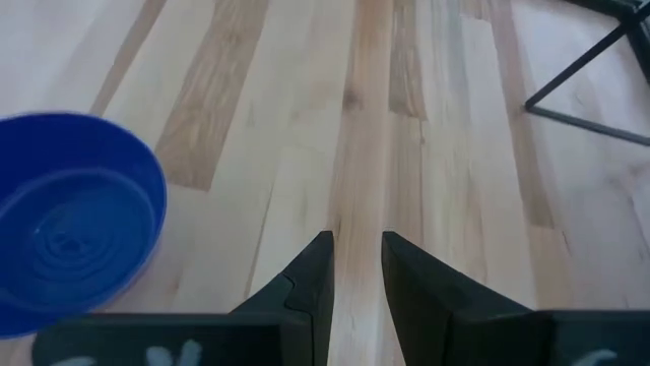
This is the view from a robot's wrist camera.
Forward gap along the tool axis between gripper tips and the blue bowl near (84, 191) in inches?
3.9in
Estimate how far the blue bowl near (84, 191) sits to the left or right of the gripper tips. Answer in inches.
6.5in to the left
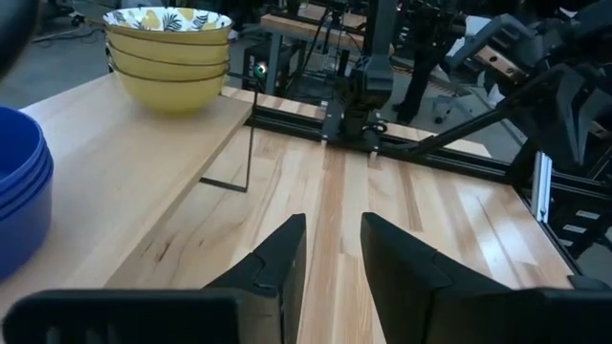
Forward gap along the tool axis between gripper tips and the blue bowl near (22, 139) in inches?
4.4in
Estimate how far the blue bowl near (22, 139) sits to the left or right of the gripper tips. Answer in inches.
8.3in to the left
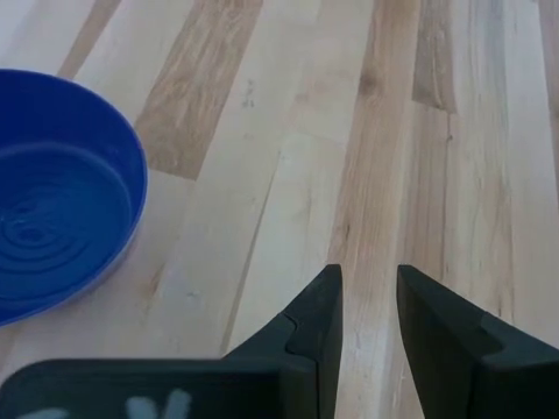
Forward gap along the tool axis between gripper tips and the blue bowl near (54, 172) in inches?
4.0in
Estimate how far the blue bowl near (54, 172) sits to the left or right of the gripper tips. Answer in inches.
6.4in to the left
